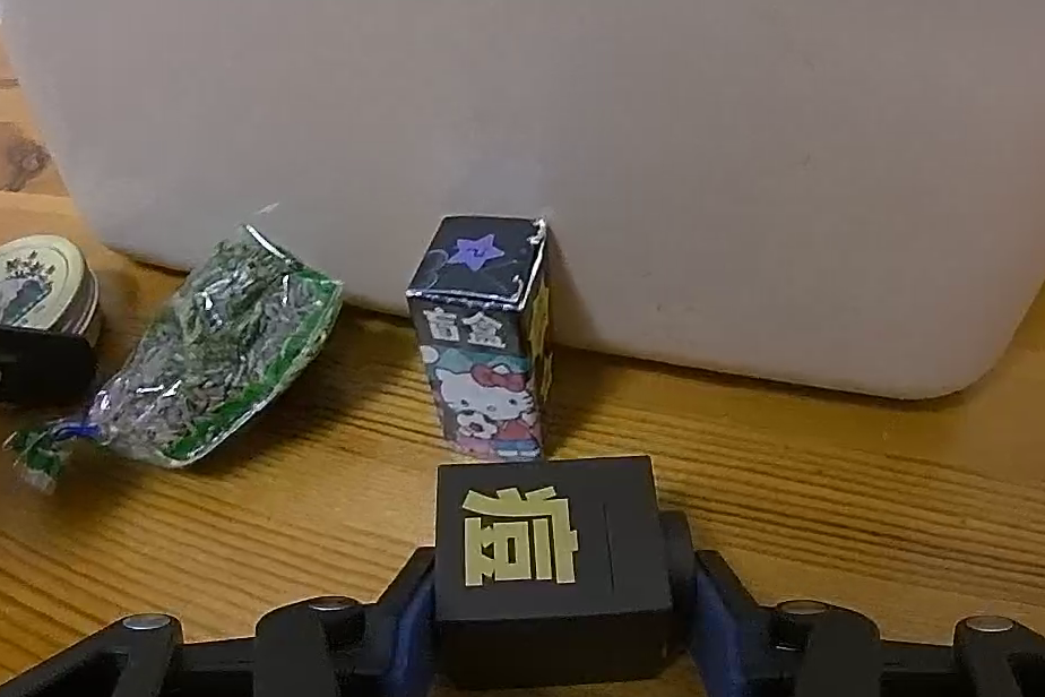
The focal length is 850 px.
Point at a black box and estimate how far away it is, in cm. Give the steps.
Position in the image: (550, 558)
Edges: (434, 578), (670, 567)
Apparent span = √((670 − 434)² + (578 − 567)²) = 236 px
Actual span ≈ 3.6 cm
Distance from the camera = focal length × actual span ÷ apparent span = 850 × 3.6 ÷ 236 = 13.0 cm
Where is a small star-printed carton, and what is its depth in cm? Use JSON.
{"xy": [480, 282], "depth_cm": 15.7}
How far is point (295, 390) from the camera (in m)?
0.205
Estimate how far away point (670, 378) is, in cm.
20.9
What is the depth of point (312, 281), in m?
0.189
